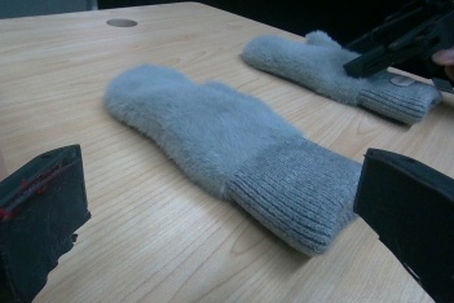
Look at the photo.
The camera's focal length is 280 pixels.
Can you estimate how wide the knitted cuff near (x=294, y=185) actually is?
About 6.0 cm

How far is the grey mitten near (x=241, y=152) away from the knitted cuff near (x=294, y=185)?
About 4.1 cm

